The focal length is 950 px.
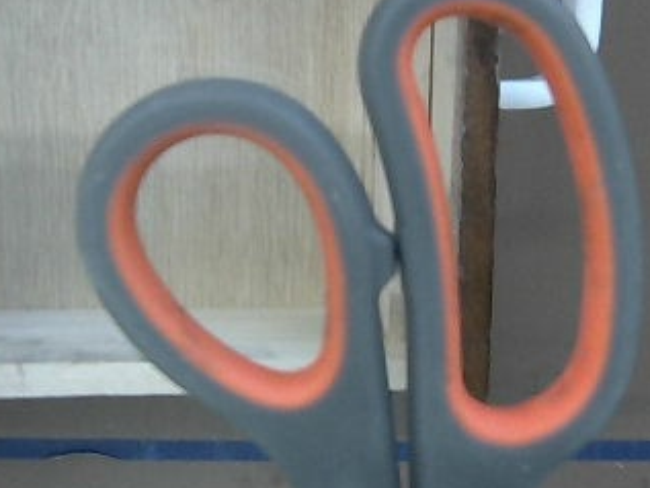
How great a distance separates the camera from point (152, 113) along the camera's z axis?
0.456 ft

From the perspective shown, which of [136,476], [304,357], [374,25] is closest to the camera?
[374,25]

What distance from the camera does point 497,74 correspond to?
0.224 m

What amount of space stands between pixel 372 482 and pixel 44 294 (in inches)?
7.04

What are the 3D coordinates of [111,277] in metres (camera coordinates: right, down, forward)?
(-0.031, 0.005, 0.137)

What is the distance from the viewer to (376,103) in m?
0.133

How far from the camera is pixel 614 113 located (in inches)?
5.43

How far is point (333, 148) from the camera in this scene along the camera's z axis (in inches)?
5.31

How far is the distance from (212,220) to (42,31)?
7.4 centimetres

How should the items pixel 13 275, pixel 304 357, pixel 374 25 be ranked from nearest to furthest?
pixel 374 25
pixel 304 357
pixel 13 275

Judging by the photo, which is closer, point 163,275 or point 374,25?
point 374,25

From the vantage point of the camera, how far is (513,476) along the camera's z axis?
0.141 m

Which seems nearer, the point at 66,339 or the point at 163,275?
the point at 66,339

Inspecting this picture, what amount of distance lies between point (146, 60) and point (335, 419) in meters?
0.172

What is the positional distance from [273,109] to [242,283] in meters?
0.163

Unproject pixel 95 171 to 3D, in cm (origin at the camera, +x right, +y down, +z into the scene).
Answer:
(-3.3, -1.0, 13.6)

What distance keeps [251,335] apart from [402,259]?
0.477 feet

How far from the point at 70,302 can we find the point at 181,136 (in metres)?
0.164

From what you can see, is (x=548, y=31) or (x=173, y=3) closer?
(x=548, y=31)

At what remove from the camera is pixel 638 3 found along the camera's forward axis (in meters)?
0.388

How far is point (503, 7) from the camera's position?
13.3cm

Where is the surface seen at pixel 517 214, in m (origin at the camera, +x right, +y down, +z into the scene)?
(0.083, -0.013, 0.407)

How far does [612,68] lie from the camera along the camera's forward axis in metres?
0.394
